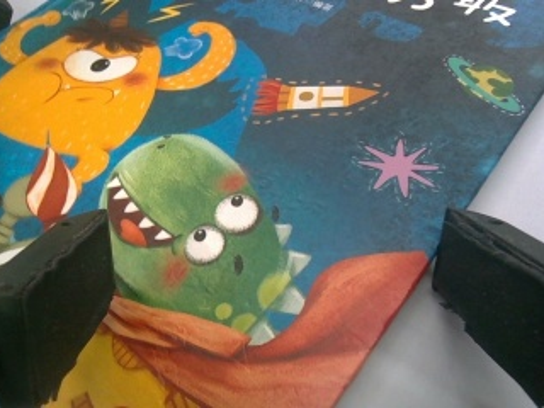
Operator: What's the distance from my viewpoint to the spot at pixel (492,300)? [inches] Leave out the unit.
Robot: 3.0
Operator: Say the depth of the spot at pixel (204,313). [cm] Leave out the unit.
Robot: 8.6
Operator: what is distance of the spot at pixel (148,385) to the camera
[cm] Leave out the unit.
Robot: 7.9
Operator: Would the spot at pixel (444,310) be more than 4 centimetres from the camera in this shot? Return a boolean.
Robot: true
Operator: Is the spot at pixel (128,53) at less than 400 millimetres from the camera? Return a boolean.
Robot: true
